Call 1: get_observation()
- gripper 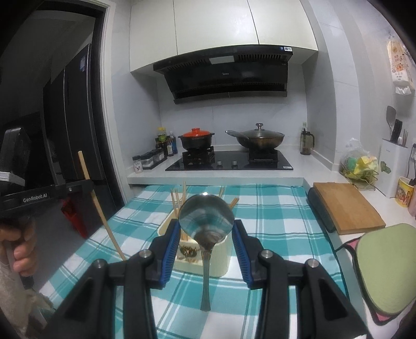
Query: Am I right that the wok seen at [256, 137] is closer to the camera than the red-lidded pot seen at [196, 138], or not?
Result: yes
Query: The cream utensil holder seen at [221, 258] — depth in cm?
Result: approximately 32.0 cm
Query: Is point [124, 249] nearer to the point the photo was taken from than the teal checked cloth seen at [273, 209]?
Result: yes
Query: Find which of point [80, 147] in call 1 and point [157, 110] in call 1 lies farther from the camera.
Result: point [157, 110] in call 1
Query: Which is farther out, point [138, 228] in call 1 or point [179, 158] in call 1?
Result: point [179, 158] in call 1
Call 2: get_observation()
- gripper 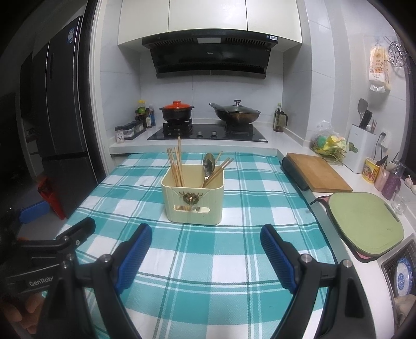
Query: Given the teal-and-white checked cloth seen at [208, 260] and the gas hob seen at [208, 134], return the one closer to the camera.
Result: the teal-and-white checked cloth
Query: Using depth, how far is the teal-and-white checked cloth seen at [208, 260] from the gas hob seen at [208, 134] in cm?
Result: approximately 82.7 cm
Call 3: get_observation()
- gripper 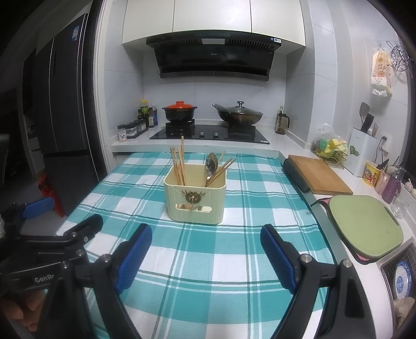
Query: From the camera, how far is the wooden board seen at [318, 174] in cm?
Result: approximately 53.5 cm
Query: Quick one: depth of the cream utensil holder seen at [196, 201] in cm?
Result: approximately 40.0 cm
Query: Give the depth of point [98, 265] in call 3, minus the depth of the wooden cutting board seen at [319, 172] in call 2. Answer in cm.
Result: -46.8 cm
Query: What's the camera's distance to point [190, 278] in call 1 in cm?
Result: approximately 34.7 cm
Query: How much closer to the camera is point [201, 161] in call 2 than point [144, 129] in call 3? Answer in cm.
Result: 34.2 cm
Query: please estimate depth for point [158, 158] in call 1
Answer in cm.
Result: approximately 114.7 cm
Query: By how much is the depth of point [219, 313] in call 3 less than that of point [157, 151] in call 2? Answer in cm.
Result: 65.2 cm
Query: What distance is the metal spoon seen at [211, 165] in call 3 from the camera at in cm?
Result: approximately 45.6 cm
